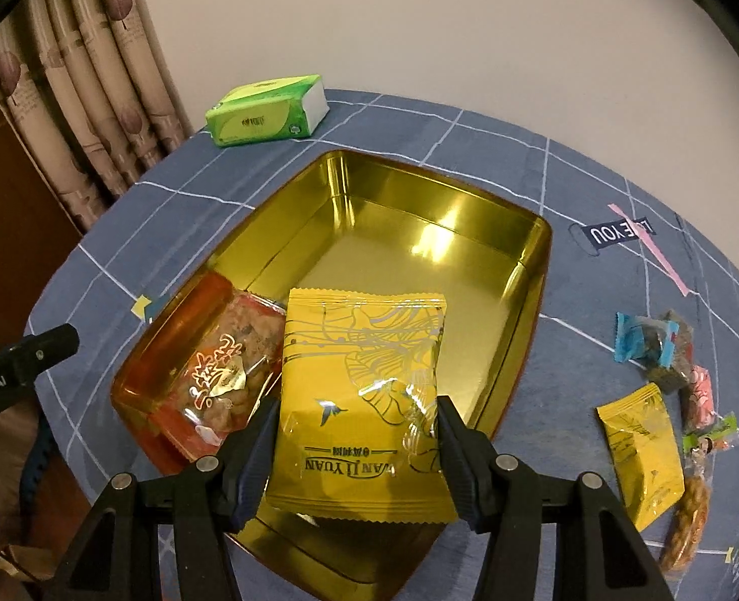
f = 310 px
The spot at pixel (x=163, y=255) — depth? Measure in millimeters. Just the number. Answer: 241
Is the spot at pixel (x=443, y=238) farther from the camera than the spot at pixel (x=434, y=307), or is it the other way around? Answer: spot at pixel (x=443, y=238)
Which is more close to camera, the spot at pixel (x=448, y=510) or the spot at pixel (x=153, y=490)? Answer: spot at pixel (x=153, y=490)
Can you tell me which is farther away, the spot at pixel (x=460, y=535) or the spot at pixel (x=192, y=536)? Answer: spot at pixel (x=460, y=535)
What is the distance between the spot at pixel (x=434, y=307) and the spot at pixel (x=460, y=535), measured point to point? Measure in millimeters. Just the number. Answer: 120
